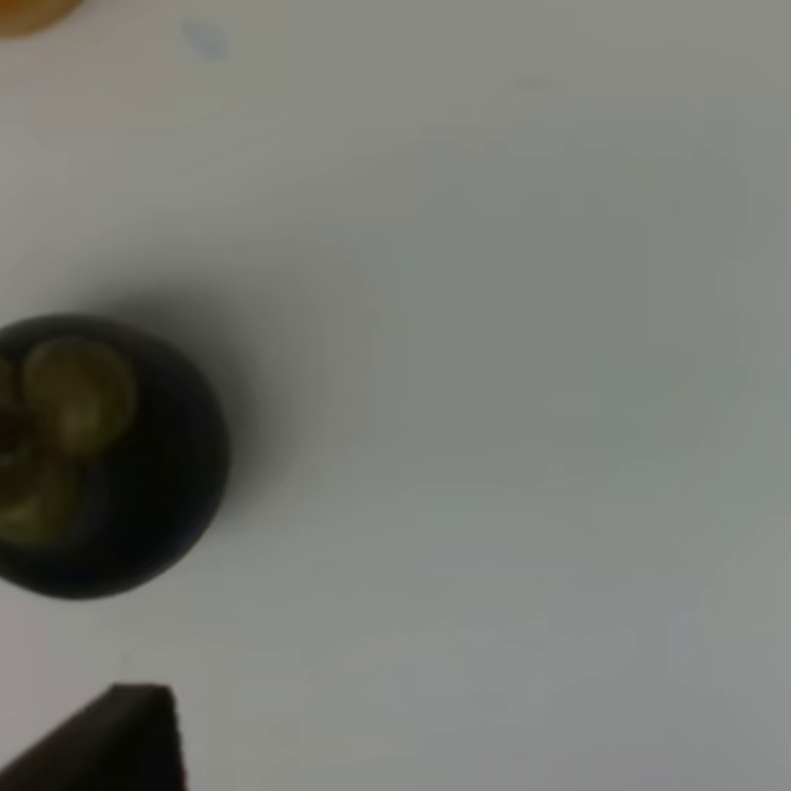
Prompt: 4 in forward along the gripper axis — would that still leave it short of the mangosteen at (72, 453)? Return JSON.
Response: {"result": true}

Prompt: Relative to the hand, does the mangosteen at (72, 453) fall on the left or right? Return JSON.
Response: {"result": "left"}

